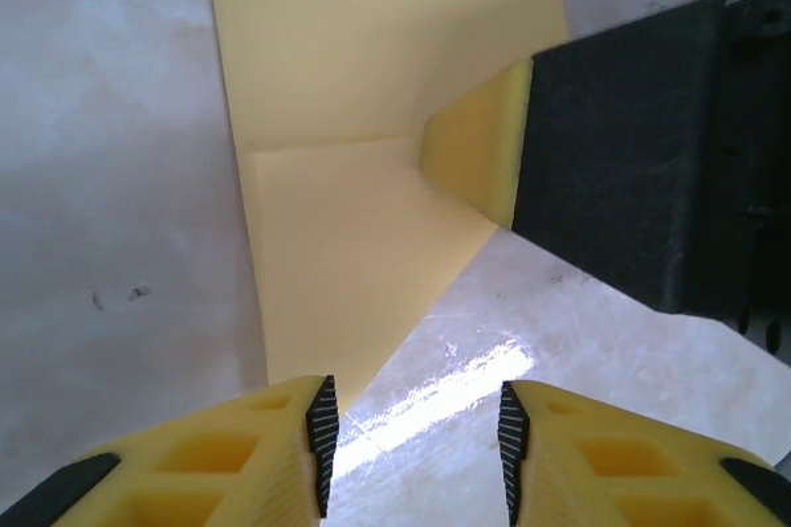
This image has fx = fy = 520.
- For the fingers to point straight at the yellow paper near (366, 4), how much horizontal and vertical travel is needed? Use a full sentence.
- Lining up the fingers on the yellow paper near (366, 4) means moving them 18 millimetres to the left and 59 millimetres up.
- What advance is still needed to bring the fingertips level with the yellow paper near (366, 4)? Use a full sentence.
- Moving straight along its axis, the tool tip reaches the level of the yellow paper near (366, 4) after 114 millimetres.
